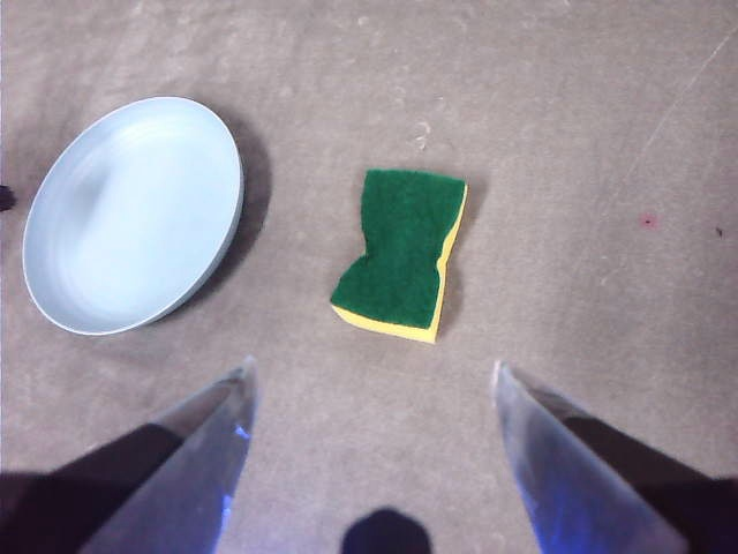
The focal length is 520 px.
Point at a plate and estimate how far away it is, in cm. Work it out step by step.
Pixel: (134, 216)
Edges: (40, 310), (224, 126)
Size in pixels = √((224 − 40)² + (310 − 126)²) = 260 px
Physical size ≈ 19.3 cm
Depth = focal length × physical size / size in pixels = 520 × 19.3 / 260 = 38.6 cm
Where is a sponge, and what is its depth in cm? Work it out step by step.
Pixel: (388, 293)
Edges: (380, 331), (414, 171)
Size in pixels = √((414 − 380)² + (331 − 171)²) = 164 px
Physical size ≈ 10.4 cm
Depth = focal length × physical size / size in pixels = 520 × 10.4 / 164 = 33.0 cm
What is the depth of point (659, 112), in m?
0.331
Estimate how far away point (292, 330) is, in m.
0.359
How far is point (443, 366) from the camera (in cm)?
32.1
